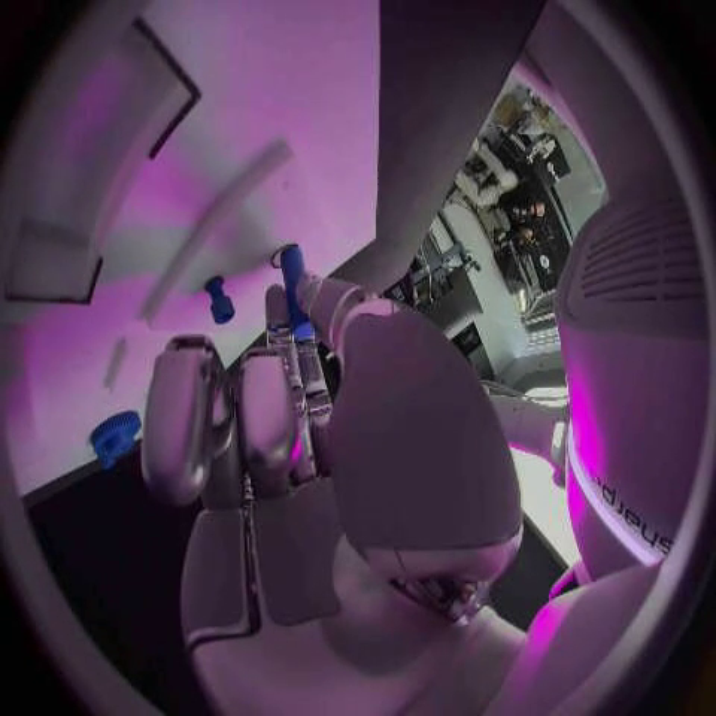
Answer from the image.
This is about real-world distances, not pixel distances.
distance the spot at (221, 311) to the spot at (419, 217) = 27.1 cm
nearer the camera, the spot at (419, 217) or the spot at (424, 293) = The spot at (419, 217)
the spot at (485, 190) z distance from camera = 165.2 cm
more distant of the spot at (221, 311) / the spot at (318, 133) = The spot at (221, 311)
